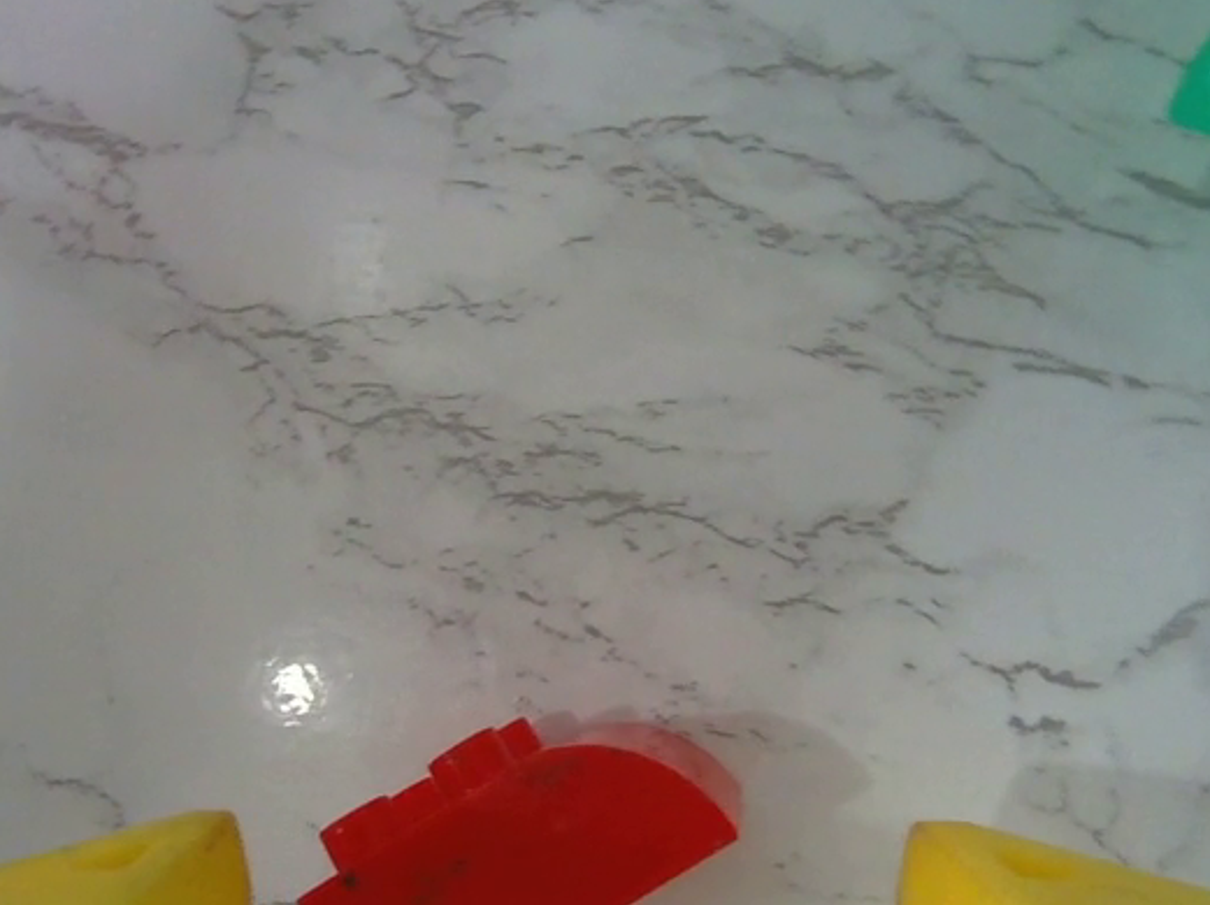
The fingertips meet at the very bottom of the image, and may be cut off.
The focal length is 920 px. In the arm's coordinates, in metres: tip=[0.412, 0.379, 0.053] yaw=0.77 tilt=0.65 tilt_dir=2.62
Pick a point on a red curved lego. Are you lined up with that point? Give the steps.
Red curved lego: pixel (521, 871)
Going straight down, the gripper lands at: (603, 840)
Gap right in the picture ≈ -0.011 m
Gap up in the picture ≈ -0.004 m
Picture right, in the arm's axes = (cos(yaw), sin(yaw)) = (cos(0.77), sin(0.77)) = (0.718, 0.696)
Picture up, in the arm's axes = (-sin(yaw), cos(yaw)) = (-0.696, 0.718)
Move = gap right × picture right + gap up × picture up = -0.011 × (0.718, 0.696) + (-0.004) × (-0.696, 0.718) = (-0.005, -0.011) m
New position = tip + move = (0.412, 0.379) + (-0.005, -0.011) = (0.407, 0.368) m
Distance to move = √((-0.005)² + (-0.011)²) = 0.012 m
Lined up (within 0.02 m)? 0.012 < 0.02, so yes
